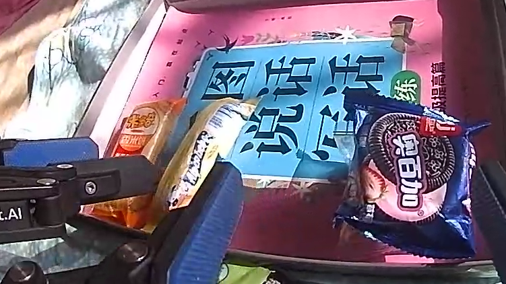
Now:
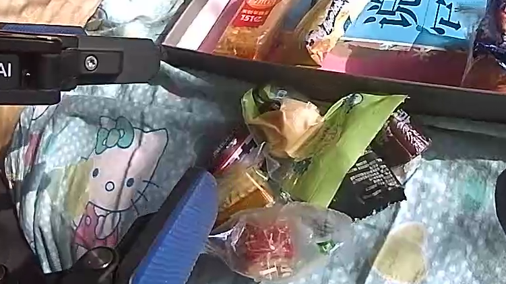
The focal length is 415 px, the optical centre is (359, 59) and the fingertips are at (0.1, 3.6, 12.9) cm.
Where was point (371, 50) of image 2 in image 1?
[248, 190]
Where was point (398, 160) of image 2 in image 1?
out of view
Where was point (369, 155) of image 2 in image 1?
out of view
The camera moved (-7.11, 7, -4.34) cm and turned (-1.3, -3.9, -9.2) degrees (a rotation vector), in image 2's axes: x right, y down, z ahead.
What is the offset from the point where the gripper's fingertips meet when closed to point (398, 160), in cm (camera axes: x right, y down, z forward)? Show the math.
In image 1: out of view, so can't triangulate
Depth ~ 22.2 cm
Right of the camera = (x - centre x) * depth / focal length = (398 - 359) * 22.2 / 415 = 2.1 cm
Down from the camera = (y - centre y) * depth / focal length = (160 - 59) * 22.2 / 415 = 5.4 cm
Offset = (right, down, depth) - fingertips = (2.1, 5.4, 22.2) - (0.1, 3.6, 12.9) = (2.0, 1.8, 9.3) cm
Between the fingers? no
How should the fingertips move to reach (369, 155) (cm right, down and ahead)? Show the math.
In image 1: out of view, so can't triangulate
Depth ~ 22.3 cm
Right of the camera ~ 0.6 cm
Down from the camera ~ 5.3 cm
Offset = (right, down, depth) - fingertips = (0.6, 5.3, 22.3) - (0.1, 3.6, 12.9) = (0.5, 1.7, 9.4) cm
Between the fingers? no
